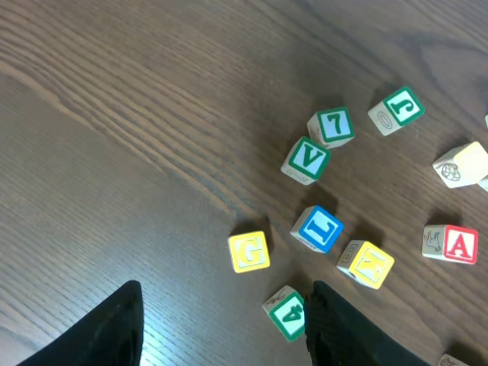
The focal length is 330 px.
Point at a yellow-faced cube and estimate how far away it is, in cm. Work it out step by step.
Position in the image: (247, 244)
Edge pixels: (245, 234), (252, 270)
Size in pixels = √((252 − 245)² + (270 − 234)²) = 37 px
True size ≈ 3.0 cm
Distance = focal length × true size / size in pixels = 330 × 3.0 / 37 = 26.8 cm
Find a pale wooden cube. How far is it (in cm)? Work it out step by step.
Position in the image: (467, 164)
Edge pixels: (453, 150), (476, 183)
Size in pixels = √((476 − 453)² + (183 − 150)²) = 40 px
True size ≈ 3.5 cm
Distance = focal length × true size / size in pixels = 330 × 3.5 / 40 = 28.9 cm
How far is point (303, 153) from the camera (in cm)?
28.9
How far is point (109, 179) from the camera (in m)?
0.310
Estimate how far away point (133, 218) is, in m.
0.306
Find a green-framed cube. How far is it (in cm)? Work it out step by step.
Position in the image: (331, 130)
Edge pixels: (310, 133), (351, 122)
Size in pixels = √((351 − 310)² + (133 − 122)²) = 42 px
True size ≈ 3.7 cm
Distance = focal length × true size / size in pixels = 330 × 3.7 / 42 = 29.1 cm
